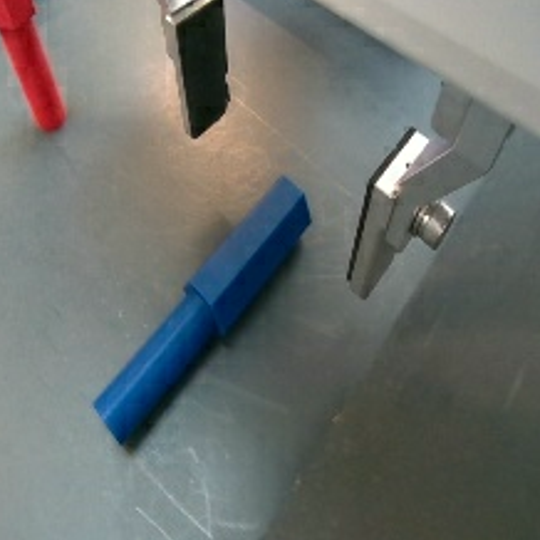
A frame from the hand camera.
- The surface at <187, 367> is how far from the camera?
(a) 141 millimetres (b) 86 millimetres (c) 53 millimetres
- a
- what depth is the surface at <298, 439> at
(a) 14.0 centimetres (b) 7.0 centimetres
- a
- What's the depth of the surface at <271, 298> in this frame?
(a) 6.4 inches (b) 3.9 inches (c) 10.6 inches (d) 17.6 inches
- a
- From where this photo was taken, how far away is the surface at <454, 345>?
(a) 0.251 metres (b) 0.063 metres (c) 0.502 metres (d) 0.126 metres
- d
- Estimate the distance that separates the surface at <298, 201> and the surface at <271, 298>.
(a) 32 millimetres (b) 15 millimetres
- a
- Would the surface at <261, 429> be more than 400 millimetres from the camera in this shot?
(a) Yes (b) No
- b
